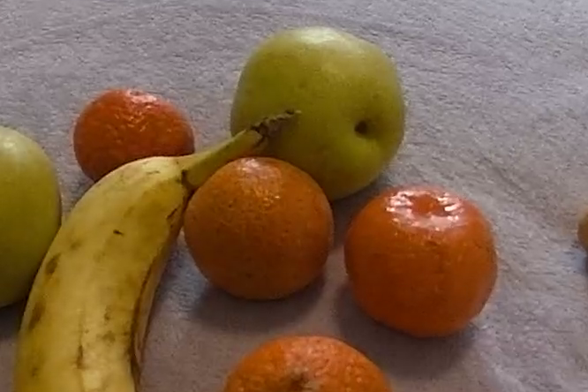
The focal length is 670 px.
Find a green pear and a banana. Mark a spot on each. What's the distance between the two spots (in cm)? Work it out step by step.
Green pear: pixel (337, 81), depth ~ 21.0 cm
Banana: pixel (101, 268), depth ~ 19.1 cm
Gap across the image ~ 9.3 cm
Depth gap = 21.0 - 19.1 = 1.9 cm
Straight-line distance = sqrt(gap across the image**2 + depth gap**2) = sqrt(9.3**2 + 1.9**2) = 9.5 cm
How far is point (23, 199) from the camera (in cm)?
19.8
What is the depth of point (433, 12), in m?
0.327
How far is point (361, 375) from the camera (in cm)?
15.7
